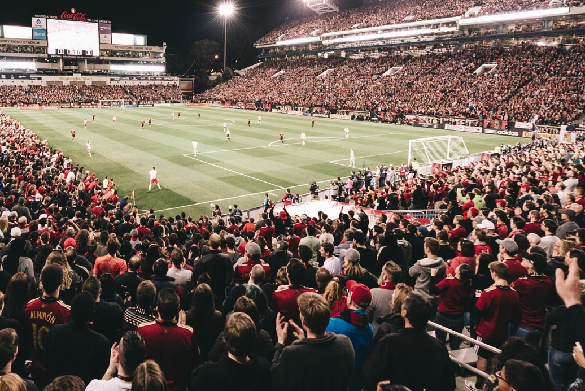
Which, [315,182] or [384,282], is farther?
[315,182]

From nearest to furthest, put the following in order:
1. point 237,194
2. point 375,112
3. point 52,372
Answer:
1. point 52,372
2. point 237,194
3. point 375,112

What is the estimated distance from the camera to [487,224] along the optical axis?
1043cm

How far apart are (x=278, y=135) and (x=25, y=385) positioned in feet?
124

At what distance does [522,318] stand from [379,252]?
2614 millimetres

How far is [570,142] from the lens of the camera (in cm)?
3460

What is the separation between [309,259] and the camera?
8.22m

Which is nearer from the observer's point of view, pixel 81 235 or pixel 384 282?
pixel 384 282

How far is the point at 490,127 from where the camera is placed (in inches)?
1878

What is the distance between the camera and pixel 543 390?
3.28 metres

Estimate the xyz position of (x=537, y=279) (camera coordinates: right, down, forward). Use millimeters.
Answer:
(2871, 948, 6255)

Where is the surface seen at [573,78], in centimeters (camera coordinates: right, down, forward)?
(2935, -1315, 5300)

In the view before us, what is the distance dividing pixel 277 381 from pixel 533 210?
10085mm

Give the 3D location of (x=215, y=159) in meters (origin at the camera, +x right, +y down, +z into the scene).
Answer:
(-5.34, -2.52, 29.21)

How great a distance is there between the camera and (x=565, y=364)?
4815mm

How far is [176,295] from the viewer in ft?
13.1

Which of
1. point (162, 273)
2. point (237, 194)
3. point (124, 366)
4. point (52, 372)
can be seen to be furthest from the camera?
point (237, 194)

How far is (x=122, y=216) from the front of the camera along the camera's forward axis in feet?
41.5

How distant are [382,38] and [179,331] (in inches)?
3234

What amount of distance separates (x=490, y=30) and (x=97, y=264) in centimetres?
7305

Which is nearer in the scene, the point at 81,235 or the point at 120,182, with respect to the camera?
the point at 81,235

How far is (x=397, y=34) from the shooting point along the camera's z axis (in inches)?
3037

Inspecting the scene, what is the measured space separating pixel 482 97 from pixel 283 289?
54731 mm
